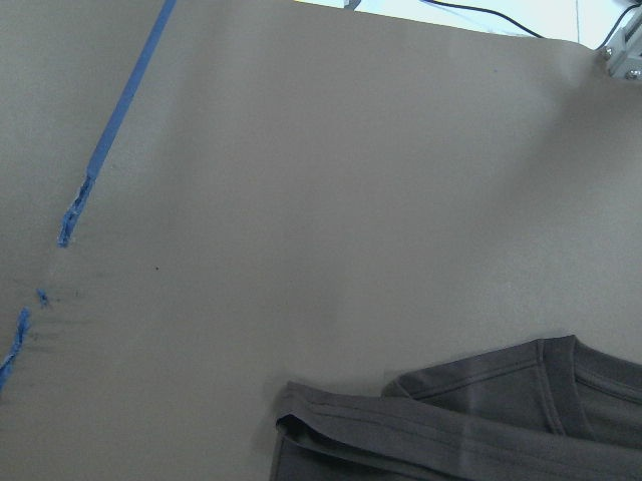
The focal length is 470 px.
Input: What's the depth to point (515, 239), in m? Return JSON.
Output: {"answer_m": 0.321}
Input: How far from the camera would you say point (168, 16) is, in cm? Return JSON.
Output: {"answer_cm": 39.3}
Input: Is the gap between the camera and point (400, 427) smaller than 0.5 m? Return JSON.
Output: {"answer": true}
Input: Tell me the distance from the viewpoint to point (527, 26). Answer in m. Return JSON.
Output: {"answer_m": 0.547}
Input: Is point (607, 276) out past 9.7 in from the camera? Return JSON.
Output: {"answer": true}
